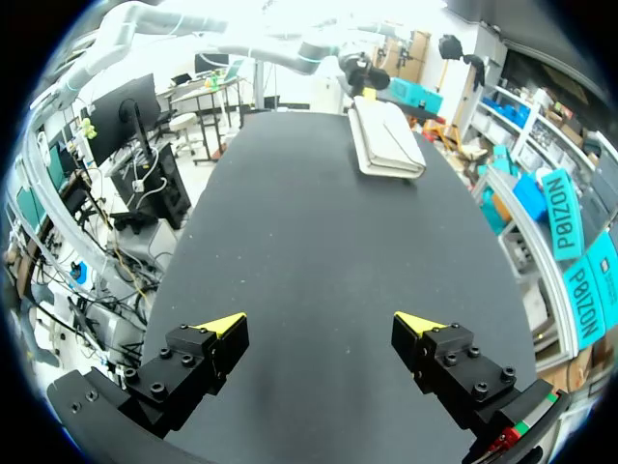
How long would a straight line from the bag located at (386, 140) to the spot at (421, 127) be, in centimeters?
Roughly 131.1cm in a straight line.
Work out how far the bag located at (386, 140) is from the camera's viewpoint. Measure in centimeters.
Roughly 35.8cm.
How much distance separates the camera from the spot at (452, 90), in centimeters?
Roughly 213.1cm from the viewpoint.
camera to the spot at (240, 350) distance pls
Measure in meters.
Close to 0.096m.
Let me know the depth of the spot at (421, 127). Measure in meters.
The depth is 1.269m.
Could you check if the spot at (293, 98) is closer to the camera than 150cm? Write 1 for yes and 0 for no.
0
